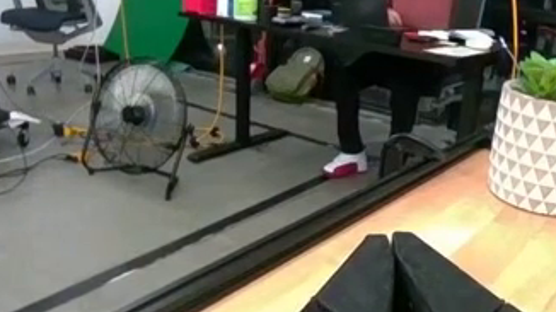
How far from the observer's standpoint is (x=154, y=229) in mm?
2237

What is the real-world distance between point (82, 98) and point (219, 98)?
0.906 m

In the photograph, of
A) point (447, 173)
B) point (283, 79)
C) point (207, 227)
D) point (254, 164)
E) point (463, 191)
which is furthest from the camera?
point (283, 79)

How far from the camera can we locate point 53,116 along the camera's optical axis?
11.309 ft

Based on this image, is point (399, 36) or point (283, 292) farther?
point (399, 36)

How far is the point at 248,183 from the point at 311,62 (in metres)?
1.100

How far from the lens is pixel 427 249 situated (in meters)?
0.091

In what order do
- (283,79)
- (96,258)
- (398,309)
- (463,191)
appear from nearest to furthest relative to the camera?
1. (398,309)
2. (463,191)
3. (96,258)
4. (283,79)

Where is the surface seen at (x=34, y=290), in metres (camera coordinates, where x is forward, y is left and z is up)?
(1.833, 0.763, -0.428)

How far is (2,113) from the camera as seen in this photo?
3001 millimetres

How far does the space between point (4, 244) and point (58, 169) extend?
0.735m

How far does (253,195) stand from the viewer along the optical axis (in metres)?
2.587

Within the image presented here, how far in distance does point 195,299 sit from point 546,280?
295 mm

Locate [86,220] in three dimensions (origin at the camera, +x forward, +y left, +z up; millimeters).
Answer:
(2301, 759, -261)

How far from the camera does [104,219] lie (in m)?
2.304

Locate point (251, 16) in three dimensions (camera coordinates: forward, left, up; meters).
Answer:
(2.451, 0.110, 0.611)

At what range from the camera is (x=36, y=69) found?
13.354 feet

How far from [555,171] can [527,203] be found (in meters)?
0.048

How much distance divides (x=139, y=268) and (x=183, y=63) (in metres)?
2.133

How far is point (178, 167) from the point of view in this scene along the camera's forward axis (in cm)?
285.3

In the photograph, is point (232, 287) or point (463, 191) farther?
point (463, 191)

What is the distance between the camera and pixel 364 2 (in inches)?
92.47

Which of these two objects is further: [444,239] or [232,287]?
[444,239]
